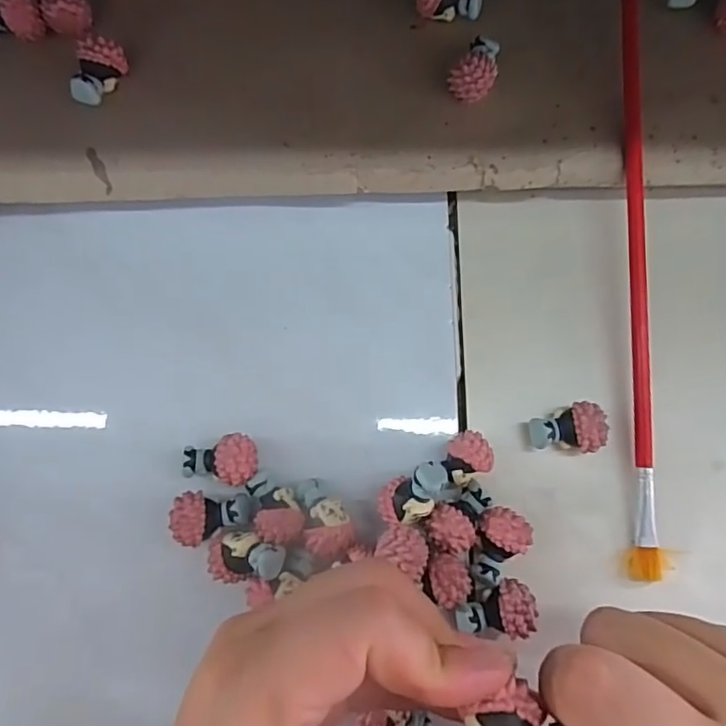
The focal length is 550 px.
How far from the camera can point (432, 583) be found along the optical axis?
20.2 cm

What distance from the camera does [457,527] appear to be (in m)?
0.21

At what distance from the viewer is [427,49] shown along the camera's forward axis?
0.821 feet

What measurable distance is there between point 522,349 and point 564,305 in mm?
28

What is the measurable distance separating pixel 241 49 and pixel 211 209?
76mm

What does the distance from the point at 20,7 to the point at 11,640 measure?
263mm

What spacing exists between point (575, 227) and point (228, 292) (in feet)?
0.53

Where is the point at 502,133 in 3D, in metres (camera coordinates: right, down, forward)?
(0.062, -0.102, 0.242)

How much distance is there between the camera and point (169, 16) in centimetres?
25.6

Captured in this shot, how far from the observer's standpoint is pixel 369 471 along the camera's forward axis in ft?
0.74

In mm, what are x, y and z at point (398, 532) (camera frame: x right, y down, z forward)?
(13, 61, 199)

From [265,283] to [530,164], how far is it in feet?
0.42

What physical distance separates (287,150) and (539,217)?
0.12 m

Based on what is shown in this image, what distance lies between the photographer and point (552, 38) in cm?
25.4

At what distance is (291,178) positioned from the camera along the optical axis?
0.782ft

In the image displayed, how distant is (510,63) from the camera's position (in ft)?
0.82

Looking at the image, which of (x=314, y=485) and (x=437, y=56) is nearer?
(x=314, y=485)

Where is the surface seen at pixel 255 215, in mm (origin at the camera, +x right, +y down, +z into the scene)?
(-48, -66, 246)

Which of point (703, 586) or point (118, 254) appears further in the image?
point (118, 254)

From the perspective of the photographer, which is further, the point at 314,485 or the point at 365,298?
the point at 365,298

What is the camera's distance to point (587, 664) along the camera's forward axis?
0.13 meters
